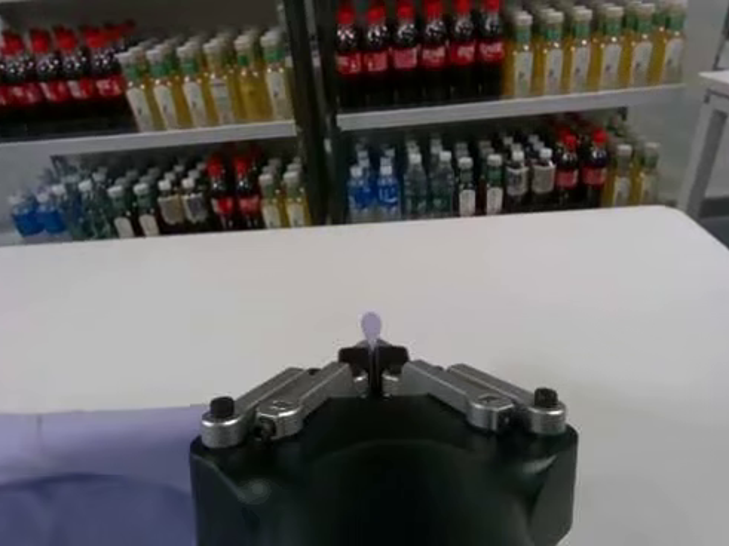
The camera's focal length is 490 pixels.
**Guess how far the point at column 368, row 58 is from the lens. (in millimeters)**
roughly 1216 mm

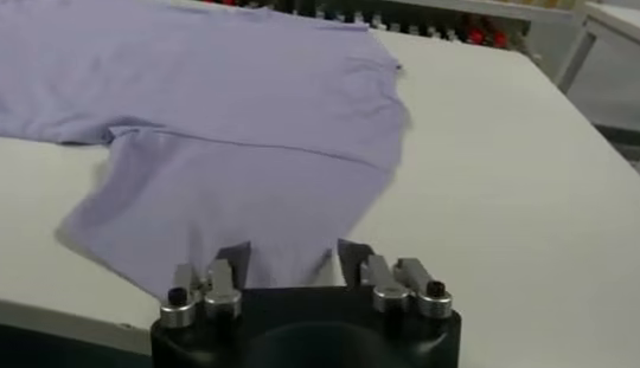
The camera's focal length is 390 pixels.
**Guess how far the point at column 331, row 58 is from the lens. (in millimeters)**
roughly 478 mm

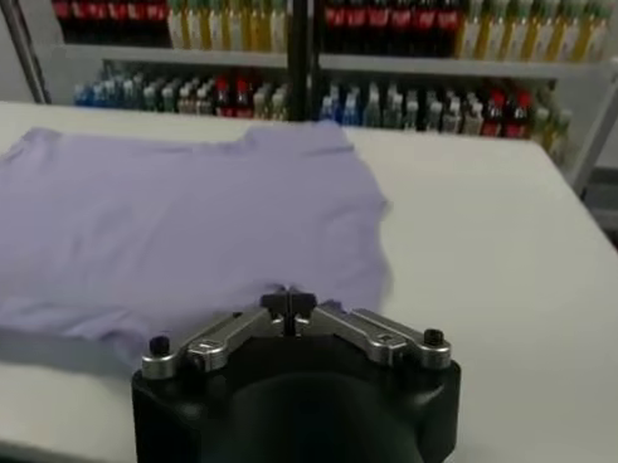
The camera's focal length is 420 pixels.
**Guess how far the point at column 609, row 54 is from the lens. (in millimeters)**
roughly 1279 mm

